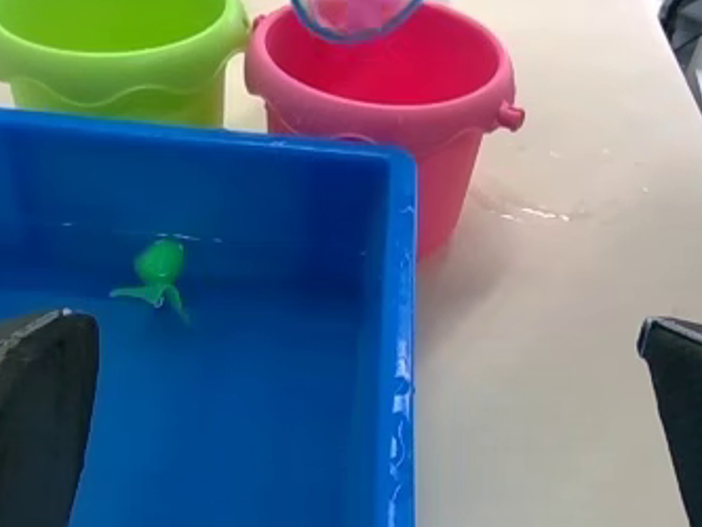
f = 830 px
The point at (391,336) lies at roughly 244mm from the camera.
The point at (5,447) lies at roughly 69mm from the camera.
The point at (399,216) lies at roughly 289mm from the camera.
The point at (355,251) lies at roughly 331mm from the camera.
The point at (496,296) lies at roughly 383mm from the camera.
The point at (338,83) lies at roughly 401mm from the camera.
